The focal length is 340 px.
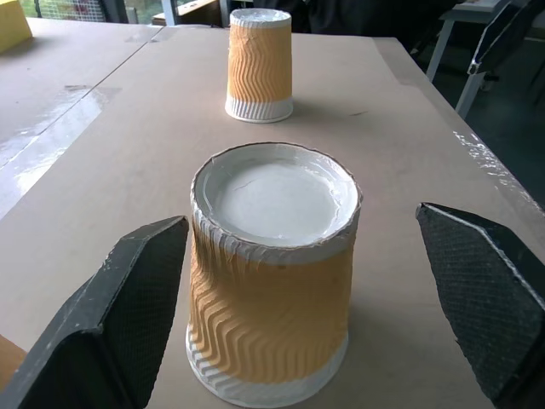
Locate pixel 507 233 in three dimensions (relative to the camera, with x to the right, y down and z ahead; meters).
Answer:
(0.050, 0.006, 0.071)

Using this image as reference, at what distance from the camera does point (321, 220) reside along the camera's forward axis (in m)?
0.094

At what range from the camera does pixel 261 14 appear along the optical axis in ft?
0.917

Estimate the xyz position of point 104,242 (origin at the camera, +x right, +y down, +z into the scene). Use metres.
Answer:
(-0.095, 0.020, 0.188)

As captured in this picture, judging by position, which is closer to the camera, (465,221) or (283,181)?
(465,221)

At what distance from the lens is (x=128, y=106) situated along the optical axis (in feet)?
1.057

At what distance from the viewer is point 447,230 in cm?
8.7

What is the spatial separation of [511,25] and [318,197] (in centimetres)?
14.0

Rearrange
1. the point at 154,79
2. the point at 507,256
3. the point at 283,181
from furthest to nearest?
1. the point at 154,79
2. the point at 283,181
3. the point at 507,256

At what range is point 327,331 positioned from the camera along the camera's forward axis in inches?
4.39

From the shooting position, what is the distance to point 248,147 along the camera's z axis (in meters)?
0.114

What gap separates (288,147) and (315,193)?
22 millimetres

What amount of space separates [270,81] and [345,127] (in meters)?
0.078

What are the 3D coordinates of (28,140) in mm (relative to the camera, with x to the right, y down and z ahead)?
(-199, -54, 270)

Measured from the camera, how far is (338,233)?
3.61 inches

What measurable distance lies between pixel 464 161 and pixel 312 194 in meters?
0.221

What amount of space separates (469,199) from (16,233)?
11.30 inches

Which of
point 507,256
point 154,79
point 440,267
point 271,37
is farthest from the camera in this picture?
point 154,79

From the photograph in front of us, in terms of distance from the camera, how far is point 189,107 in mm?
323

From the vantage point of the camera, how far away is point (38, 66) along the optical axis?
39.9cm

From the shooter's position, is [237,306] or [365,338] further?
[365,338]

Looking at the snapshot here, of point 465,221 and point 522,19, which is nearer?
point 465,221
